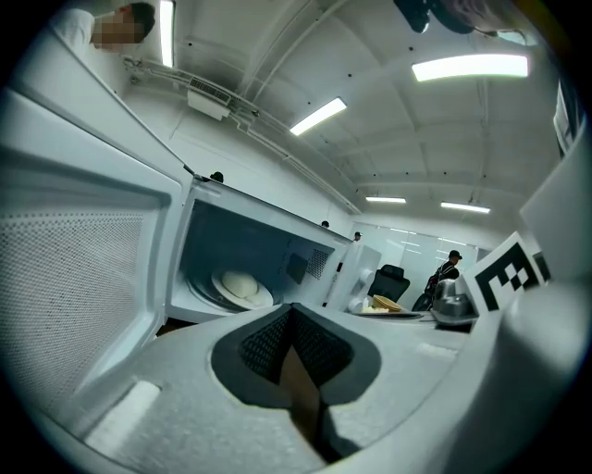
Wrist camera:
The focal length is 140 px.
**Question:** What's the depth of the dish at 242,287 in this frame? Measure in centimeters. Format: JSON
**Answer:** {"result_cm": 27.7}

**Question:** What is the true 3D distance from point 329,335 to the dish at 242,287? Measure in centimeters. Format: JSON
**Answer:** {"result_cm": 25.2}

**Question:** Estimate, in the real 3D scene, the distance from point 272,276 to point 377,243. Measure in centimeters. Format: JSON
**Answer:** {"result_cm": 473.8}

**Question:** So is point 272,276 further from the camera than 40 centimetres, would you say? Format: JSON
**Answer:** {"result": true}

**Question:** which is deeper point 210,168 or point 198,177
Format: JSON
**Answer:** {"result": "point 210,168"}

